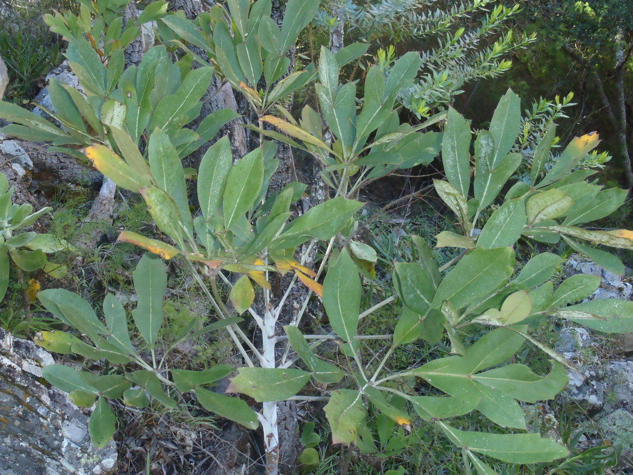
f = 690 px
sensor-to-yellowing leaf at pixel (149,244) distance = 1.0 m
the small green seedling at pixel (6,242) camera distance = 1.5 m
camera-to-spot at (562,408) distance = 2.1 m
